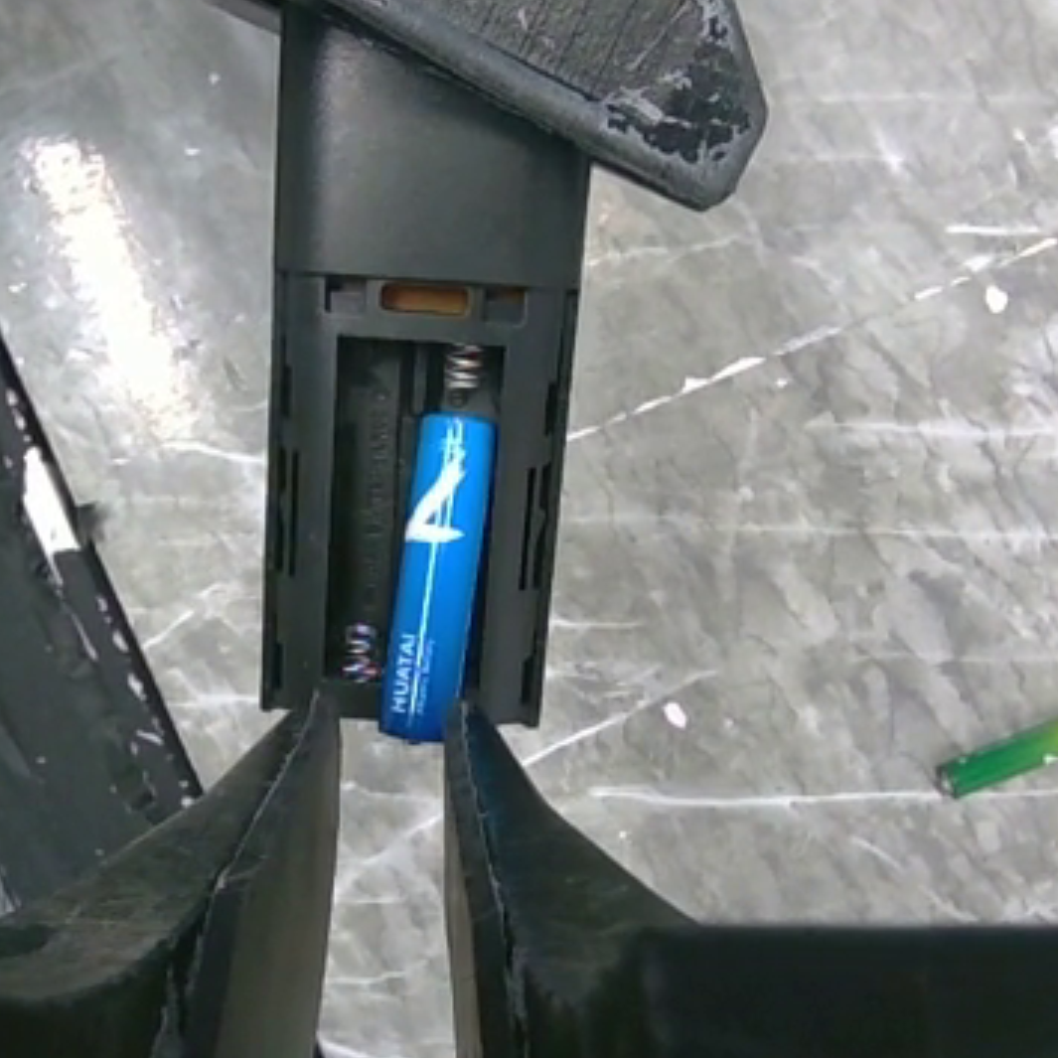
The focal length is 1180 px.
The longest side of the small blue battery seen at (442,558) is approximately 0.04 meters.
